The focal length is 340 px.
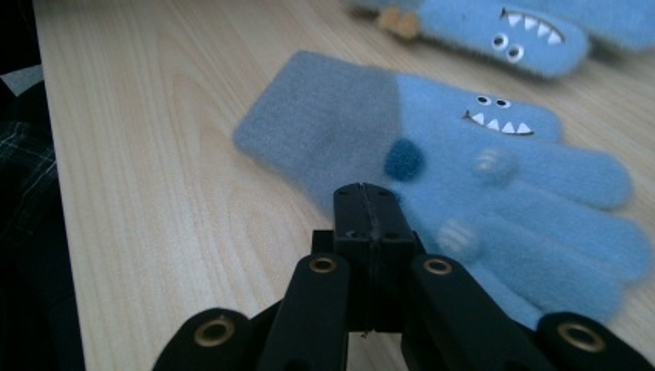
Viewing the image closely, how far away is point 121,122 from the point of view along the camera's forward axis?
0.534 feet

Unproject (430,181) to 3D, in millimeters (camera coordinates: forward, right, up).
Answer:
(110, 34, 1)

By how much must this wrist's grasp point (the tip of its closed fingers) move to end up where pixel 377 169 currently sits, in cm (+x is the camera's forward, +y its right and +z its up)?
(0.3, 0.9, 1.2)

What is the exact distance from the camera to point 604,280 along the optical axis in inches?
3.65

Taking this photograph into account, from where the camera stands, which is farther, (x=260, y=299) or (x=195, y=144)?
(x=195, y=144)

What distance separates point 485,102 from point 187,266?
0.125 metres

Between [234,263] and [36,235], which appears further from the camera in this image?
[36,235]

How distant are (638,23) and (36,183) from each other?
1.219 ft

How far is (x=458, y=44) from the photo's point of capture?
143 mm

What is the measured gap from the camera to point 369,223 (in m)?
0.078

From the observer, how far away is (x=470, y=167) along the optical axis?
4.30 inches

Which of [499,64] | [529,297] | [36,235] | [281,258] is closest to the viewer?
[529,297]

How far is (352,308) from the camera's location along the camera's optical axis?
7.4 cm

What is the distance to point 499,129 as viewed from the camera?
4.60 inches

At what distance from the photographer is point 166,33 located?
19.0 cm

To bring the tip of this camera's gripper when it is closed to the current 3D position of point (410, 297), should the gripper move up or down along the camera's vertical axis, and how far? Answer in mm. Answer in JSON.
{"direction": "down", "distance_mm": 17}

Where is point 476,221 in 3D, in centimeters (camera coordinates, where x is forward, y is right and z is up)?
(10.3, 4.6, -1.1)

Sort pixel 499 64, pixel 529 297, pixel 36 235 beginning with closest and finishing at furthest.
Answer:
pixel 529 297 → pixel 499 64 → pixel 36 235

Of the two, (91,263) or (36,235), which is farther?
(36,235)

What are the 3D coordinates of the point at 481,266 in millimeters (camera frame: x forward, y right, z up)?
(98, 45, -24)

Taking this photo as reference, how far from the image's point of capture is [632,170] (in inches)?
4.38

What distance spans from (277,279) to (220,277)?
21 mm

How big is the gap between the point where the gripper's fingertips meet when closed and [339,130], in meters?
0.030

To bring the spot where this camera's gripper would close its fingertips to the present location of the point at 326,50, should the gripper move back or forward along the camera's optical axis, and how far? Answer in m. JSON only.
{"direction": "forward", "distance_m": 0.047}

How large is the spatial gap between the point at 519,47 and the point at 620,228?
0.074 meters

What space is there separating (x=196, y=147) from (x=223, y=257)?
0.176ft

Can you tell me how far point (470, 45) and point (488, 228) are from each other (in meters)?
0.082
